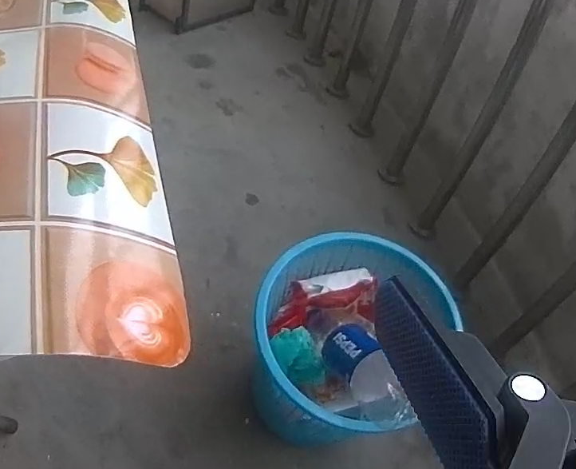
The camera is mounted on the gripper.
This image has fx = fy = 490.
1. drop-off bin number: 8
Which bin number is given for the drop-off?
Bin number 8
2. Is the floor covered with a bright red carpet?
No, the floor is bare and grey.
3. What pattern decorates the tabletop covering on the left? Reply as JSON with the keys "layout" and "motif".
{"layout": "tile-like squares", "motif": "leaves"}
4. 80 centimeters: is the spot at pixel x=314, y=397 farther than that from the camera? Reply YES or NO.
NO
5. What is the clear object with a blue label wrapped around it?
It is a plastic bottle.
